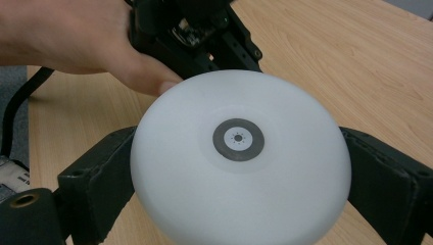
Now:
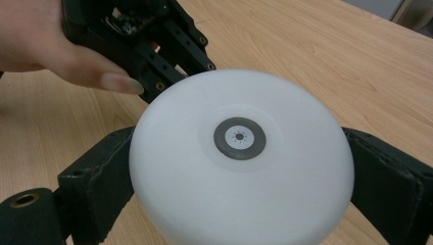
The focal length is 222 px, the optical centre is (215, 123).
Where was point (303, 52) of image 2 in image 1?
[342, 55]
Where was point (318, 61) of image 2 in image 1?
[357, 65]
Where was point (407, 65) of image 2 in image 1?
out of view
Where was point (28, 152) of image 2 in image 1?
[73, 140]
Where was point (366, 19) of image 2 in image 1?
[410, 22]
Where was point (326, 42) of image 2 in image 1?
[366, 45]
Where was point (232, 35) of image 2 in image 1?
[267, 34]
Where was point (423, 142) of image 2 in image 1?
out of view
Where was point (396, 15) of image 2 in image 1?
out of view
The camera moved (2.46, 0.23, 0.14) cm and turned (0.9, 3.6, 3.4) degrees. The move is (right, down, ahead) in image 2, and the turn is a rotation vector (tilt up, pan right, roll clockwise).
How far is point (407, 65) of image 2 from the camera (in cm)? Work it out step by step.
In image 1: out of view, so can't triangulate
Depth ≈ 30.5 cm
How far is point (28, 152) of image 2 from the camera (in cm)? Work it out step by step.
In image 1: (73, 140)
Lens distortion: small
With the camera's turn undone = (73, 140) rotated by (-0.9, -3.6, -3.4) degrees = (54, 154)
Parallax in x = 54 − 28 = 26 px
Pixels from centre = 54 − 215 = -161 px
Depth = (focal length × move right − pixels from centre × move ahead) ÷ parallax = (222 × 2.46 − (-161) × 0.14) ÷ 26 = (546.12 − (-22.54)) ÷ 26 = 568.66 ÷ 26 = 21.9 cm
